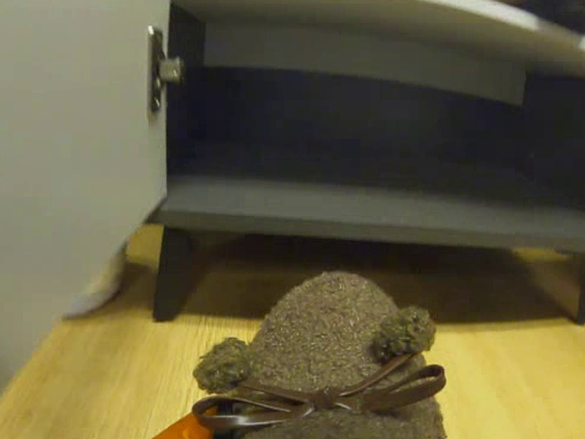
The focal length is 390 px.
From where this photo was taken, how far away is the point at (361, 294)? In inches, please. 6.5 in.
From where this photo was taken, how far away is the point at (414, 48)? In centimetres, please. Maybe 49.9 cm.
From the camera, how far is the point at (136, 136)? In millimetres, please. Close to 229 mm.
